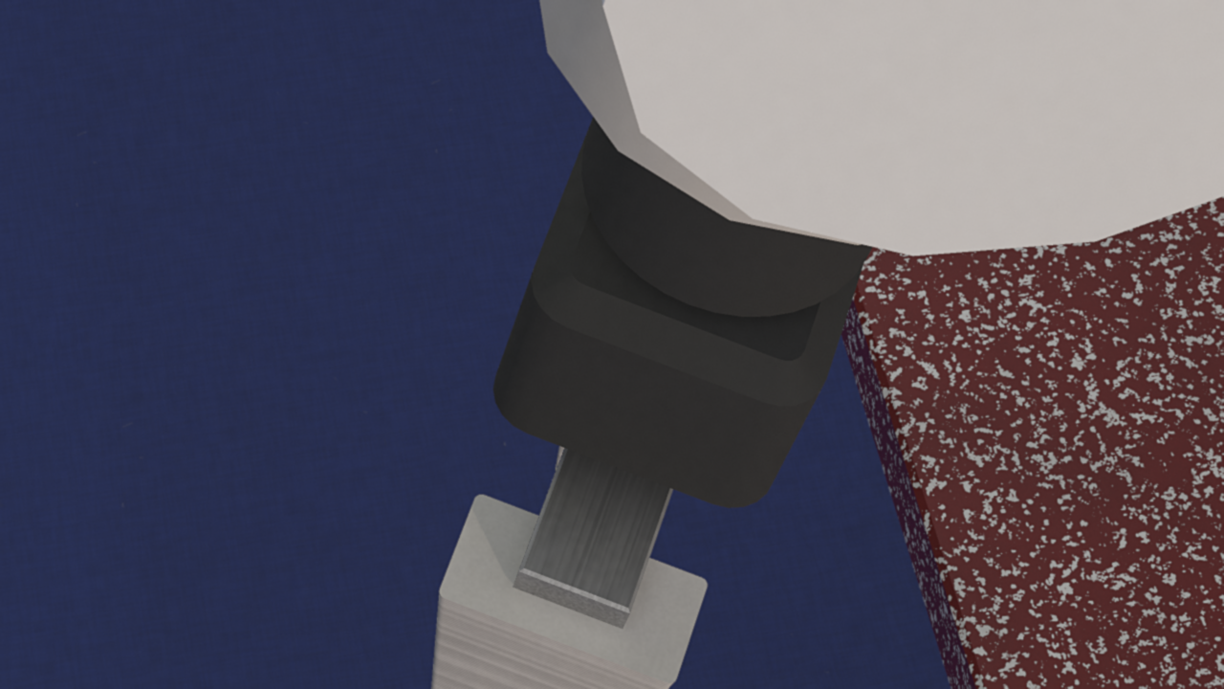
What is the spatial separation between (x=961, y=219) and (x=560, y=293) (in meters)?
0.095

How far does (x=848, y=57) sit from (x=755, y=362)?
0.112 meters

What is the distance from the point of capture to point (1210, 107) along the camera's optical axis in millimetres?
367

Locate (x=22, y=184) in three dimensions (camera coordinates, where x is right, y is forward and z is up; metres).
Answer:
(-0.341, 1.941, 0.093)

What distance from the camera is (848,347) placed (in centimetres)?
100.7

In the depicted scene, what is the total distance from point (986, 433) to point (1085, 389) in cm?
3.4

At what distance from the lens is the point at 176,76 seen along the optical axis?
1992 millimetres

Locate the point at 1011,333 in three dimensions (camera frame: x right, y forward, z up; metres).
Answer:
(0.117, 0.981, 0.003)

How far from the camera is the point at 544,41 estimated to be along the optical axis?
6.609ft

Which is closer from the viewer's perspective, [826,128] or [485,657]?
[826,128]

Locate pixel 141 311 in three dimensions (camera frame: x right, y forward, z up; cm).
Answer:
(-26.5, 189.0, 1.9)

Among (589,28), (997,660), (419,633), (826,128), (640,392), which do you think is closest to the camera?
(826,128)

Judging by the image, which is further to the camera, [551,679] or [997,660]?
[997,660]

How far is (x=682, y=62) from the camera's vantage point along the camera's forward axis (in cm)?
34.9

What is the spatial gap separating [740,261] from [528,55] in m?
1.571

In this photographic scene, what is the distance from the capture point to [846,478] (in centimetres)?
183.6

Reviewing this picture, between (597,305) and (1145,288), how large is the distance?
556 millimetres

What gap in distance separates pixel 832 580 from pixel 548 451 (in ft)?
0.568

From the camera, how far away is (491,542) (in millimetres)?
486

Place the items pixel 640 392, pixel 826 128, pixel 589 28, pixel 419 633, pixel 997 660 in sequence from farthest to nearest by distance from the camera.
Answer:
1. pixel 419 633
2. pixel 997 660
3. pixel 640 392
4. pixel 589 28
5. pixel 826 128

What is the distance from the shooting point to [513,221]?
1.934 m

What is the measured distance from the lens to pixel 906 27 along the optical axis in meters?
0.349
